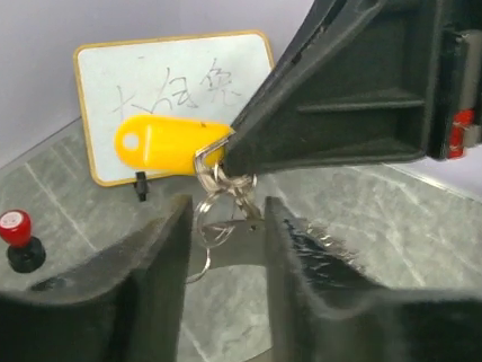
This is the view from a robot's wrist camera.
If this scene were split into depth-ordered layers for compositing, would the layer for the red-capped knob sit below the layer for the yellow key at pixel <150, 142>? Yes.
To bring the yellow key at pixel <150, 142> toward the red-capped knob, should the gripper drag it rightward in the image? No.
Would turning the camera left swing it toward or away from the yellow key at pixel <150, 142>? Toward.
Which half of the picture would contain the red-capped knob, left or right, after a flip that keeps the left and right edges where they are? Left.
